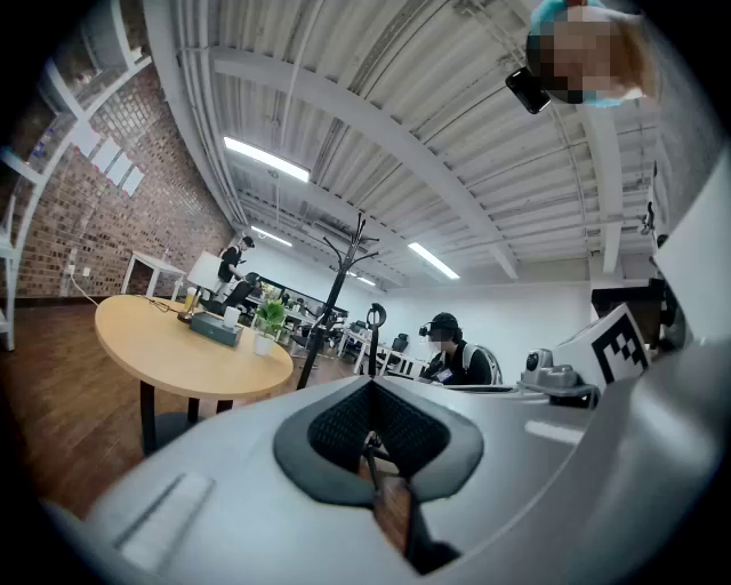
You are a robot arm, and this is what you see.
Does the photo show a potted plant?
yes
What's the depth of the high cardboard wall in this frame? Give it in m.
I don't see any high cardboard wall in this image.
